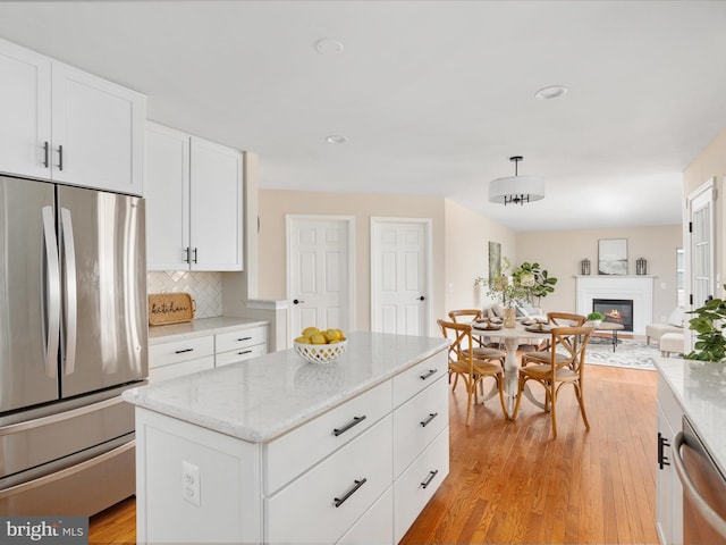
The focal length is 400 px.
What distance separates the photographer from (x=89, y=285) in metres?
2.09

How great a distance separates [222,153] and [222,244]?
78 centimetres

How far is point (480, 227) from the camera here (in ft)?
25.1

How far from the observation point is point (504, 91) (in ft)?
7.91

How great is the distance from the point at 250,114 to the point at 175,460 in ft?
7.45

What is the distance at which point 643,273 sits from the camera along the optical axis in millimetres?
8859

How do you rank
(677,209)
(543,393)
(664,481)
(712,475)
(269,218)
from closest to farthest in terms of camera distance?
(712,475) → (664,481) → (543,393) → (269,218) → (677,209)

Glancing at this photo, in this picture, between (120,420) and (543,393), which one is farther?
(543,393)

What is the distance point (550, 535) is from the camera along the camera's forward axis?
6.68ft

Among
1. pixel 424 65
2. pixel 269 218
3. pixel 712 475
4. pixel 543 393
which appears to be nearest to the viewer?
pixel 712 475

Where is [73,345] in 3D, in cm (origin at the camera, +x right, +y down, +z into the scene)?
(-145, 37, 202)

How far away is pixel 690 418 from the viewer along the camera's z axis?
125 centimetres

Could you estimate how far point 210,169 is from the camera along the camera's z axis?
3318 millimetres

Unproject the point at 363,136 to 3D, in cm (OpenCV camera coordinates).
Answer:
(0, -111, 328)

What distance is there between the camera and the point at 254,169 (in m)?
3.74

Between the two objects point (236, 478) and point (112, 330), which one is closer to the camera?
point (236, 478)

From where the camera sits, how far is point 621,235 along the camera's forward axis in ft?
29.9

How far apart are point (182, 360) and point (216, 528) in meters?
1.79

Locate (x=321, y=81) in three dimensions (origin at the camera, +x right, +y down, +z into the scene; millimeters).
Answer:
(-237, -1094, 2299)

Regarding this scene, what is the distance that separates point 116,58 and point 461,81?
6.01 feet

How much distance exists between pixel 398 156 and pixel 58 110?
2.59 meters

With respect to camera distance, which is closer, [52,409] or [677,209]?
[52,409]

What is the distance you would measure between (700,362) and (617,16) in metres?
1.59
